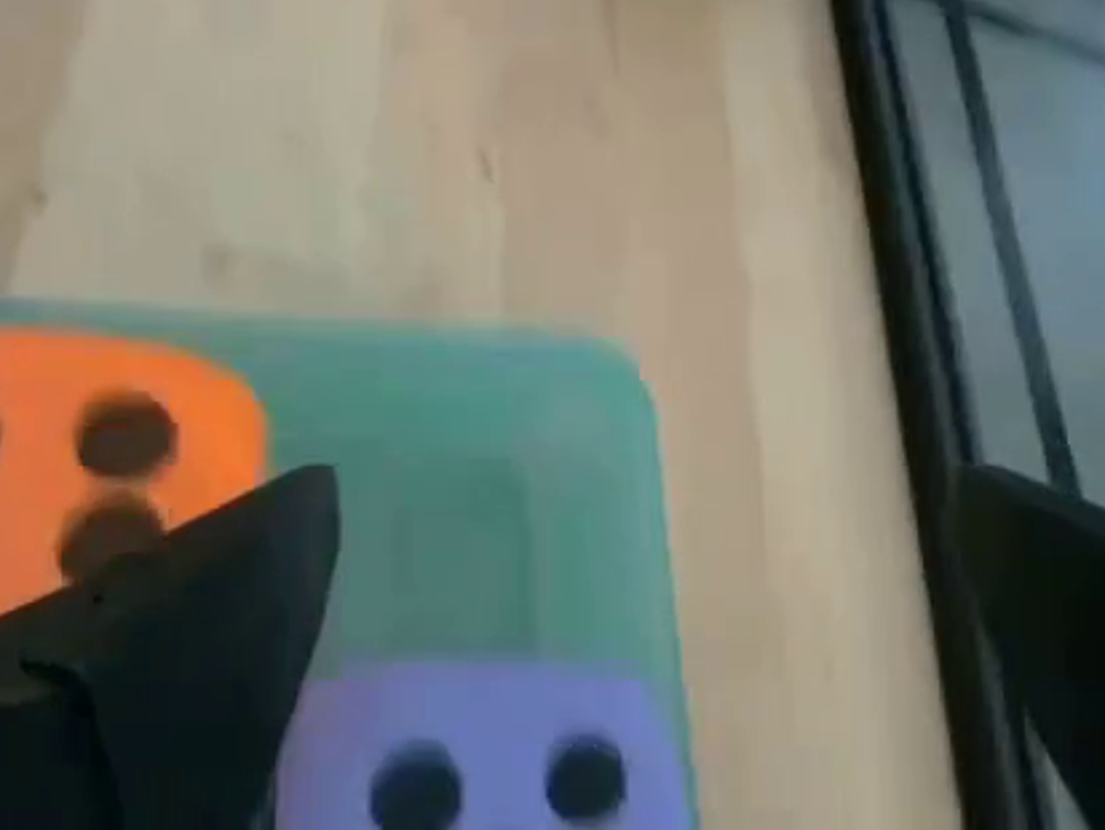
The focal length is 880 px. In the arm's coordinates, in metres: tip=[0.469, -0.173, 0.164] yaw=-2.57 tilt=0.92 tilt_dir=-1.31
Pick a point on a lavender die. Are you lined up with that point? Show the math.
Lavender die: pixel (474, 772)
Where the gripper would land if lowered vertically: (400, 671)
Offset right in the picture ≈ -0.002 m
Offset up in the picture ≈ -0.027 m
Picture right, in the arm's axes = (cos(yaw), sin(yaw)) = (cos(-2.57), sin(-2.57)) = (-0.841, -0.541)
Picture up, in the arm's axes = (-sin(yaw), cos(yaw)) = (0.541, -0.841)
Move = offset right * picture right + offset up * picture up = -0.002 * (-0.841, -0.541) + (-0.027) * (0.541, -0.841) = (-0.013, 0.024) m
Target = tip + move = (0.469, -0.173) + (-0.013, 0.024) = (0.456, -0.149) m
Length of the move = sqrt((-0.013)^2 + 0.024^2) = 0.027 m
Lined up (within 0.02 m)? 0.027 >= 0.02, so no
